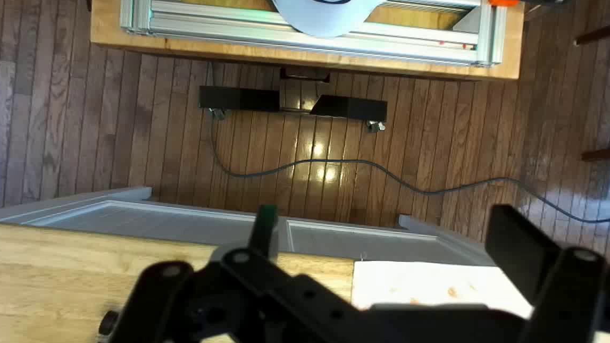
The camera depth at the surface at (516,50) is 56.1 centimetres.
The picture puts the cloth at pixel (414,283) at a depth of 52.3 centimetres.
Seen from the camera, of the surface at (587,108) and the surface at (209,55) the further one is the surface at (587,108).
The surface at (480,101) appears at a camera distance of 146.8 centimetres.
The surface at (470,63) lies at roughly 56.6 centimetres from the camera.
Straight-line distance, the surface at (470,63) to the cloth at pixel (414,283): 32.5 centimetres.
